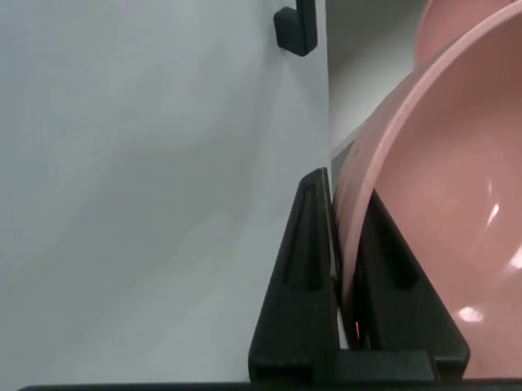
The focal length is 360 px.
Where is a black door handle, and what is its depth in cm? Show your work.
Location: (294, 21)
Edges: (275, 28), (317, 28)
Size in the image = 317 - 275 = 42 px
Actual size: about 2.3 cm
Distance from the camera = focal length * actual size / size in the image = 360 * 2.3 / 42 = 19.7 cm
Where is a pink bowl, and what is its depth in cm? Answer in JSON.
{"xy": [504, 153], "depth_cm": 14.8}
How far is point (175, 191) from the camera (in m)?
0.21
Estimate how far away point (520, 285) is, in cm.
15.3
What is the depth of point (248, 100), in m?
0.22
